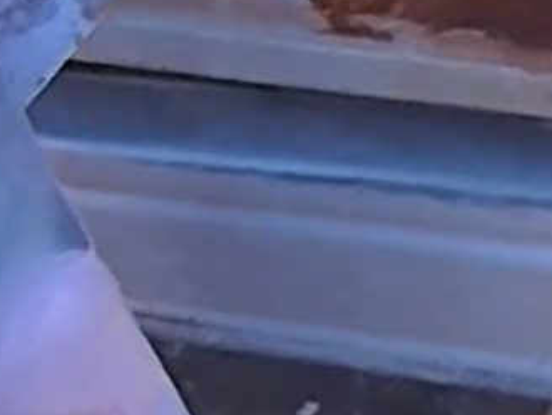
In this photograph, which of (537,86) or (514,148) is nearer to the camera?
(537,86)

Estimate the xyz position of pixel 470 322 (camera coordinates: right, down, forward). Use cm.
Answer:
(7.0, 4.2, 47.1)

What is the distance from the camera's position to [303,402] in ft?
4.405

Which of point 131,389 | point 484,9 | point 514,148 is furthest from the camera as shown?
point 514,148

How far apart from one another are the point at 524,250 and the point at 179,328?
0.138 meters

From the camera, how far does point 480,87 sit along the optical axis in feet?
1.325

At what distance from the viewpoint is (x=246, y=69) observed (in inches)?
16.44

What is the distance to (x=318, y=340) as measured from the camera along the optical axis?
1.610ft

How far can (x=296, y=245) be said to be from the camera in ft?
1.523

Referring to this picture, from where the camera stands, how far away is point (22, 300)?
0.281m

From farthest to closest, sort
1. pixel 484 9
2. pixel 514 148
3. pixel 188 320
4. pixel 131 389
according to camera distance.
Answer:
pixel 188 320
pixel 514 148
pixel 484 9
pixel 131 389

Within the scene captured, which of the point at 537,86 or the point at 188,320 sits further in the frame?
the point at 188,320

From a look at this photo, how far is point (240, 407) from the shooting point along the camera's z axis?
131.1 centimetres

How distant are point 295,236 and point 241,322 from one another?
1.95 inches

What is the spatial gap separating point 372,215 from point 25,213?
0.620 ft

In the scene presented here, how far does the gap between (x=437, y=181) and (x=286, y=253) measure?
0.068 metres

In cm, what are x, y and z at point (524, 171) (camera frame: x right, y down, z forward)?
(8.2, -1.2, 43.1)

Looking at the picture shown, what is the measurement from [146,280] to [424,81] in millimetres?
140

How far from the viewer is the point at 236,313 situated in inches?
19.35

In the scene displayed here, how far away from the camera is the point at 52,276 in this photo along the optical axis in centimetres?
28.1

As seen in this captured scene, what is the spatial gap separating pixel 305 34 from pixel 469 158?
7.6 cm

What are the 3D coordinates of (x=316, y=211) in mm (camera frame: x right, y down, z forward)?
(14, 1, 448)

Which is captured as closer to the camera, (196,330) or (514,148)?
(514,148)
